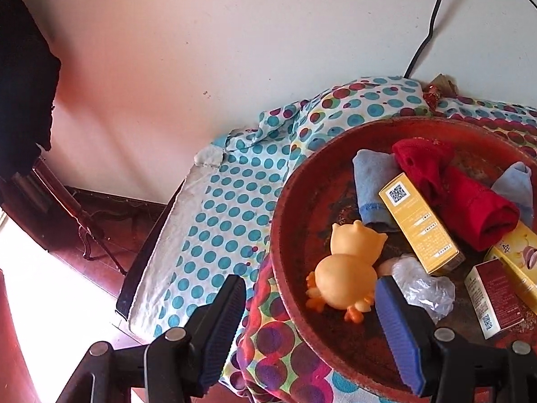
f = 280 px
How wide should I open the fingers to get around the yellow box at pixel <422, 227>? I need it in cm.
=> About 3.1 centimetres, judging by the image.
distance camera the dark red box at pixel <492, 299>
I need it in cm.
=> Roughly 17.7 centimetres from the viewpoint.
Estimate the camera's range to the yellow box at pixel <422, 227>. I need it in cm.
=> The camera is 20.6 centimetres from the yellow box at pixel <422, 227>.
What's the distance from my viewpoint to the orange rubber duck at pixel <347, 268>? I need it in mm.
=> Its depth is about 206 millimetres.
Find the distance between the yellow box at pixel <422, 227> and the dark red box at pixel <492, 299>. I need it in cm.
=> 8.6 centimetres
